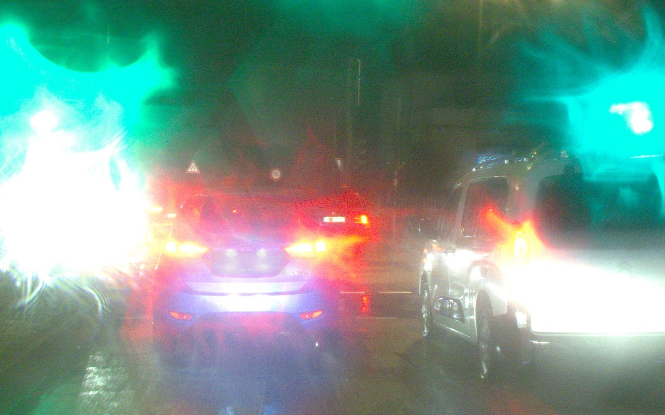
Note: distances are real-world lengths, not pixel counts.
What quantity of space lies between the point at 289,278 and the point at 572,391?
2.92 m

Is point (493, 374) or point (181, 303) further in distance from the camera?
point (181, 303)

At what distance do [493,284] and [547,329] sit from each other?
19.1 inches

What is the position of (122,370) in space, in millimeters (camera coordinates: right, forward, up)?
(-1792, 10234, -1430)

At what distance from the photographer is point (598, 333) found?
326 inches

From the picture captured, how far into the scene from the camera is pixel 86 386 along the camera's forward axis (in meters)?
9.62

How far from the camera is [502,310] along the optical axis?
830cm

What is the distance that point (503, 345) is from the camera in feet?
27.6

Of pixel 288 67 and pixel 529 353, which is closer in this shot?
pixel 529 353

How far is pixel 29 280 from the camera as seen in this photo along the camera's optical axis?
1878cm

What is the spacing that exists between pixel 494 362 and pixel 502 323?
0.98 ft

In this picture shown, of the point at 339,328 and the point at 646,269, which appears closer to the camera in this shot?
the point at 646,269

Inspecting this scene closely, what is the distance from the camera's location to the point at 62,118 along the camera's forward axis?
52.0 feet

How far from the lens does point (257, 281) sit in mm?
10241

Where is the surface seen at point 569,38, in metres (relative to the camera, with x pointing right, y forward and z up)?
(3.42, 16.91, 2.33)

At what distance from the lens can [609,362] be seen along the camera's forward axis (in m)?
8.31

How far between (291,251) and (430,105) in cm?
5263

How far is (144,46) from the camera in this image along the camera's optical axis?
108ft

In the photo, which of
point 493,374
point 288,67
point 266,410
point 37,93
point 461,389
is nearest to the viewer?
point 493,374

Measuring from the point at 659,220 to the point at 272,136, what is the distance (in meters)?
47.6

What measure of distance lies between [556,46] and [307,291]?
8.20 metres

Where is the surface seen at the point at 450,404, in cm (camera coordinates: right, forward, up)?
(88, 866, -146)

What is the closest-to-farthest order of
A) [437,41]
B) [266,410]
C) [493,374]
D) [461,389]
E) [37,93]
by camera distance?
[493,374] < [461,389] < [266,410] < [37,93] < [437,41]
